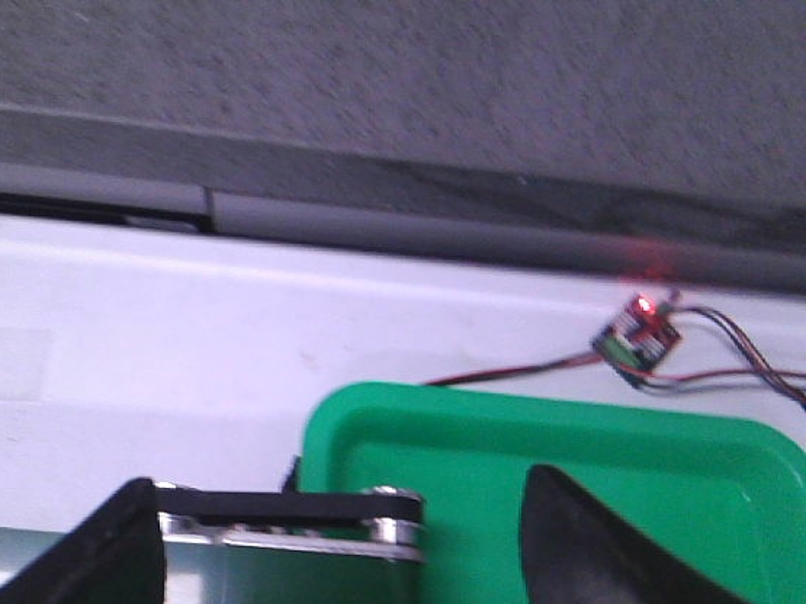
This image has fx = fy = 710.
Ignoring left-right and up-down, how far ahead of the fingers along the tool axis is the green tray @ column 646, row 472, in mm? 228 mm
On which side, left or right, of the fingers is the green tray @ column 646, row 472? right
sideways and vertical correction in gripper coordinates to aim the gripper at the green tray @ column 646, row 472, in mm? 156 mm right and 129 mm down
